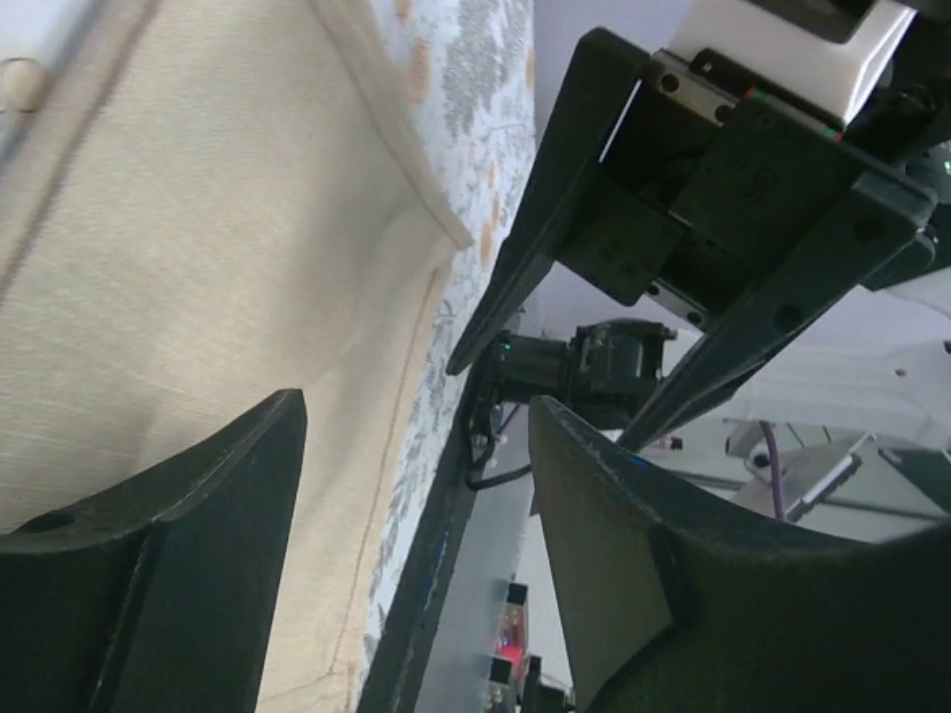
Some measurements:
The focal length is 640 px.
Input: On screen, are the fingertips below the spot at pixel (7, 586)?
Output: no
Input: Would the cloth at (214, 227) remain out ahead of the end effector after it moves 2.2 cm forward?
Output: yes
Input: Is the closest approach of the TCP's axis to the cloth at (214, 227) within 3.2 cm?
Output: no
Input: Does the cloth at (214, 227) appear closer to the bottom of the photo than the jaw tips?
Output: no
